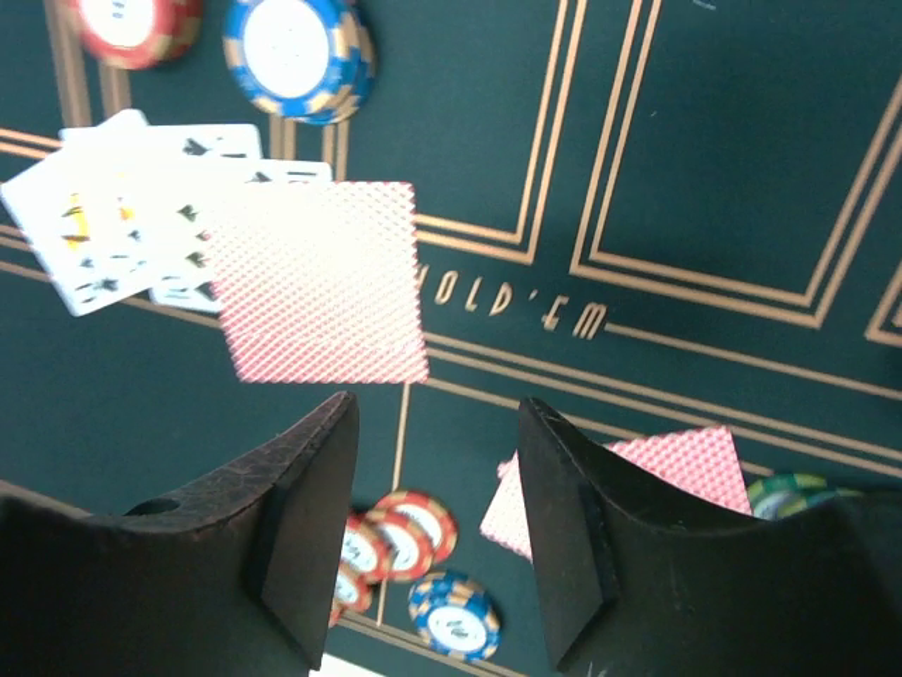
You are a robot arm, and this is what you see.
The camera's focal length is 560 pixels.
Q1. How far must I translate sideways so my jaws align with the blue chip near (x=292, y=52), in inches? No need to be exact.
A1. left by 2in

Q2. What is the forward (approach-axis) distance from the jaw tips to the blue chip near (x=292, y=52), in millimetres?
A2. approx. 91mm

